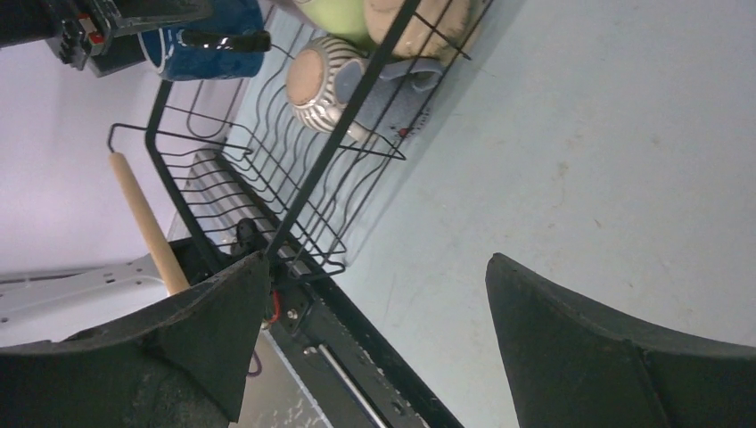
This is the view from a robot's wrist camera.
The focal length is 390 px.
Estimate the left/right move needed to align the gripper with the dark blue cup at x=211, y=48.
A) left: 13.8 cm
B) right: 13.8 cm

A) left: 13.8 cm

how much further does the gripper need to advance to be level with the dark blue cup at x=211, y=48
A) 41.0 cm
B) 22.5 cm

B) 22.5 cm

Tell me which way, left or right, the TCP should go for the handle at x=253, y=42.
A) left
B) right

A) left

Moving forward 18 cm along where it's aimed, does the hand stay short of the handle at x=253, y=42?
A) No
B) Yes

B) Yes

